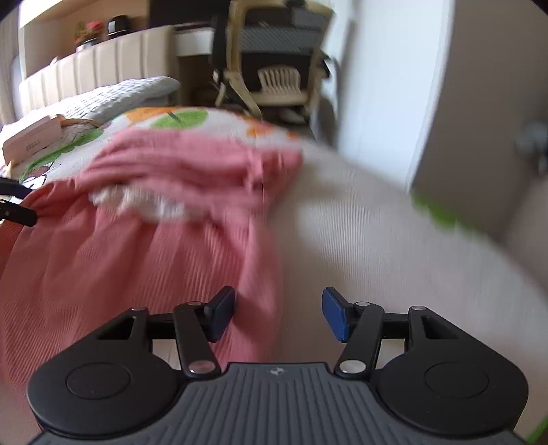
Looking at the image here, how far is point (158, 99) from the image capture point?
1.047 m

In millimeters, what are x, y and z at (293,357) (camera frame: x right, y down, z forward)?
(9, 77, 144)

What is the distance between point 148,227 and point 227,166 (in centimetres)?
10.0

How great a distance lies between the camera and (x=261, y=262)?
0.162 m

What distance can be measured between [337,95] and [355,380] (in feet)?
4.349

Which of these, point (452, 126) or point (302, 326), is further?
point (452, 126)

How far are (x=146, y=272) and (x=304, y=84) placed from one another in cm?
115.4

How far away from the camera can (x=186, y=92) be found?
145.9cm

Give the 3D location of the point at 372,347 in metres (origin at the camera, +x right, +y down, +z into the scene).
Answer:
(0.026, 0.032, 0.063)

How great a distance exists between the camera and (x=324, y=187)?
0.267m

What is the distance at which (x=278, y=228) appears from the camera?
226mm

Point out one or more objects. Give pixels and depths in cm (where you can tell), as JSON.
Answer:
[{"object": "quilt", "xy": [113, 99], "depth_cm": 74.7}, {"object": "pink box", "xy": [31, 142]}]

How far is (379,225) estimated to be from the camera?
0.225 m

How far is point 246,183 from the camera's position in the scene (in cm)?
24.1

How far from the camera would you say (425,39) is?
39.1cm

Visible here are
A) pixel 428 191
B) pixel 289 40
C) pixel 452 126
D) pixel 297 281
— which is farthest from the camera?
pixel 289 40

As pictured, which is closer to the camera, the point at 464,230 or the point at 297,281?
the point at 297,281

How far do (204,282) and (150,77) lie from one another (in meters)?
1.596
